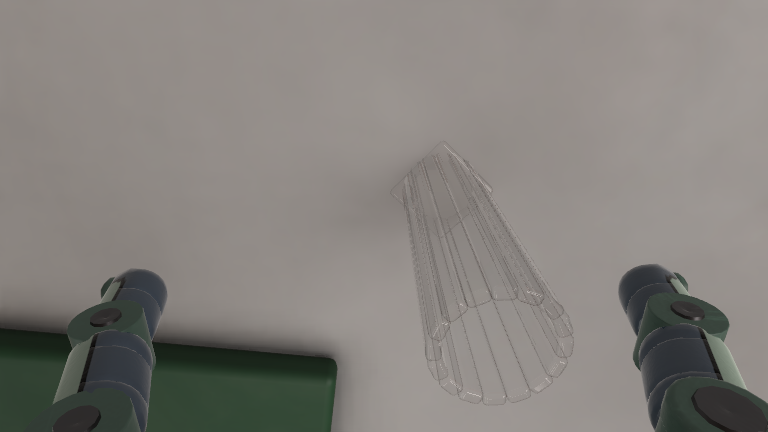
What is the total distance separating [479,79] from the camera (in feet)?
0.484

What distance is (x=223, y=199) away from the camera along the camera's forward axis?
0.533 ft

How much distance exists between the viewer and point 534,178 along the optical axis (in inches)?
6.34

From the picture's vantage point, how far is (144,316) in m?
0.075

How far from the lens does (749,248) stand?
173 millimetres

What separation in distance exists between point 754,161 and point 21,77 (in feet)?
0.796

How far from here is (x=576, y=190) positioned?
0.535ft

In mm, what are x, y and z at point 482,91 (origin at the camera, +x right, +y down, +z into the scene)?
(32, -40, 149)

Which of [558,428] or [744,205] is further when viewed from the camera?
[558,428]

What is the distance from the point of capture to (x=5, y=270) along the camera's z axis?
0.173 meters

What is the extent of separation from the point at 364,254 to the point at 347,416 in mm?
81

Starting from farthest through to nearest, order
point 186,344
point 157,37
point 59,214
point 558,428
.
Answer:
point 558,428 > point 186,344 > point 59,214 > point 157,37

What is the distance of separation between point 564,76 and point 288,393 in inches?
5.90

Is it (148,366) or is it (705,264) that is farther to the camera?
(705,264)

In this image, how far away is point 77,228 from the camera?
0.545 ft

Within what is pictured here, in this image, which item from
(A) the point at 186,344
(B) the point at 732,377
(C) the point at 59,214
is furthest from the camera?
(A) the point at 186,344

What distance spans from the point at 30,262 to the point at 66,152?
4.8 centimetres

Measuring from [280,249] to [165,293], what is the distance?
82 millimetres

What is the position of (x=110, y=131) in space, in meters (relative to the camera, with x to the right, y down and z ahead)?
(-0.090, -0.028, 0.153)

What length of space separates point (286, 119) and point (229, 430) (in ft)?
0.412

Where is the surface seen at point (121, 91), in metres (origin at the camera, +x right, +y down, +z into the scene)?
(-0.083, -0.040, 0.148)

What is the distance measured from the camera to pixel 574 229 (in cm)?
16.9

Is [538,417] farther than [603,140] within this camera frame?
Yes
